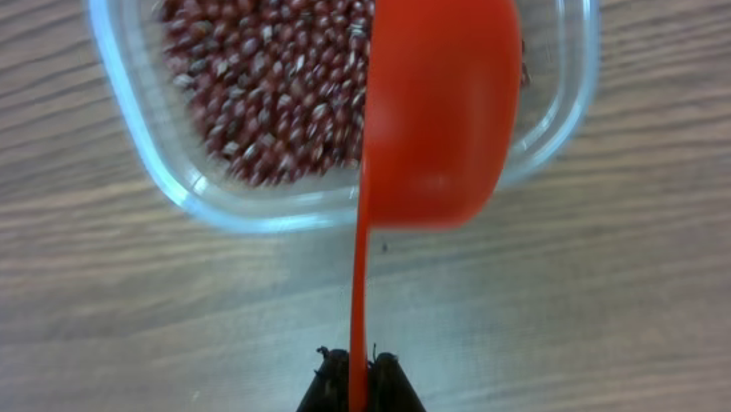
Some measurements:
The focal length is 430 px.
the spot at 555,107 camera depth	22 centimetres
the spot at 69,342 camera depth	27 centimetres
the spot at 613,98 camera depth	21 centimetres
